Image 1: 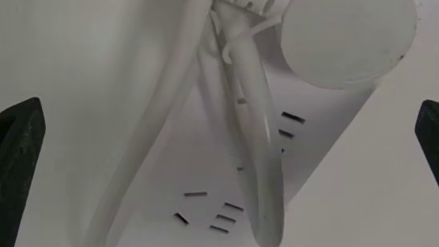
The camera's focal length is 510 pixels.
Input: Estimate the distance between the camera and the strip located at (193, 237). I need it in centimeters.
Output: 18.5
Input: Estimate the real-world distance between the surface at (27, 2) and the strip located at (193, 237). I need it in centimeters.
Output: 9.9
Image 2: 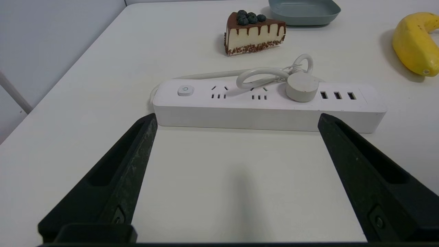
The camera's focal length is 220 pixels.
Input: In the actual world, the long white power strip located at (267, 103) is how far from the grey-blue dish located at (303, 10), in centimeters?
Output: 35.2
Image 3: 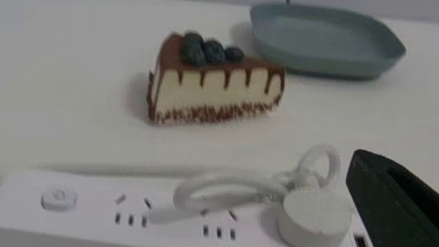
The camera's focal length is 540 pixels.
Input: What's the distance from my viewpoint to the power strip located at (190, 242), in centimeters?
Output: 24.9
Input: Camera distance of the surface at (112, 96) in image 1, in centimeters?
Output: 18.6
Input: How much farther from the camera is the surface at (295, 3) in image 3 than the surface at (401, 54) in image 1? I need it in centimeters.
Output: 54.0
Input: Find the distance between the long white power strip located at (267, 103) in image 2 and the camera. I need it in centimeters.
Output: 22.3
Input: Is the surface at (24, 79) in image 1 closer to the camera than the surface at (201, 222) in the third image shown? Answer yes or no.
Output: Yes
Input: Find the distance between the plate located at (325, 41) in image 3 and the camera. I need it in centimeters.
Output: 56.5
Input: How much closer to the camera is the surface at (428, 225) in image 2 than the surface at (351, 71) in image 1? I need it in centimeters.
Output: 6.1
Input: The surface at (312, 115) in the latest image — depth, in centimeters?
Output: 44.2
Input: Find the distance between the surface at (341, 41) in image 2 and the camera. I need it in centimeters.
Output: 37.4
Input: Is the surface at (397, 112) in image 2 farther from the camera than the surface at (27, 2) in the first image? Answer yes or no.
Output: Yes
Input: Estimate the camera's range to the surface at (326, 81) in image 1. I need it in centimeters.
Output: 12.5
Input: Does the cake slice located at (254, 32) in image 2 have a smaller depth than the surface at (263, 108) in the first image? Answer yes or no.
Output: No
